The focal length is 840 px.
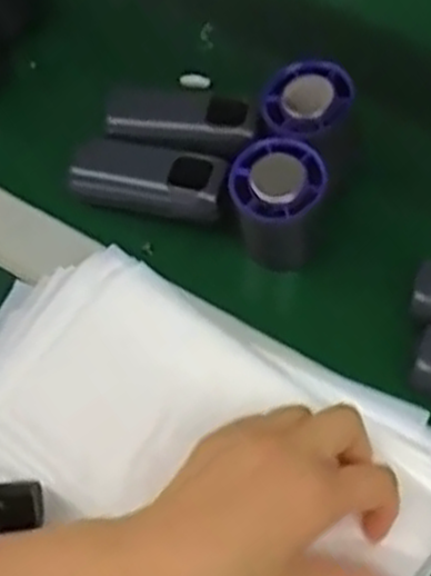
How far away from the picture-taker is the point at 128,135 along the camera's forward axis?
52.6cm

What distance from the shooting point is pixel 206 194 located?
482mm

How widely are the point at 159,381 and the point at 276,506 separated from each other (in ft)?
0.390

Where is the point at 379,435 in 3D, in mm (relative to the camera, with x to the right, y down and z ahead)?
(84, 76, 425)

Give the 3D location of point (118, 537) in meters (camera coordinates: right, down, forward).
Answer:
(-0.042, 0.109, 0.362)

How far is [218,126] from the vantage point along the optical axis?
50.9 centimetres

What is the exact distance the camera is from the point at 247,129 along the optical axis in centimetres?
50.2

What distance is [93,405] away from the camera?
0.447 metres

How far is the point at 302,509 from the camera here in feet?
1.182

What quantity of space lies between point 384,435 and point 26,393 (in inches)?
7.53

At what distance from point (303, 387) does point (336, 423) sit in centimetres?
6.1

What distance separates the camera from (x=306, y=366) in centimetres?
46.8

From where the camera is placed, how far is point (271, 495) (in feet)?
1.193

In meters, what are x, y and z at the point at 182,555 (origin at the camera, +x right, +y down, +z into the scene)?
(-0.014, 0.114, 0.352)

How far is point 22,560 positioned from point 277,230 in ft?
0.728

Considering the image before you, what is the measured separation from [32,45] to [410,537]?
39.9 centimetres

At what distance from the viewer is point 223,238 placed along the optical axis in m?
0.512
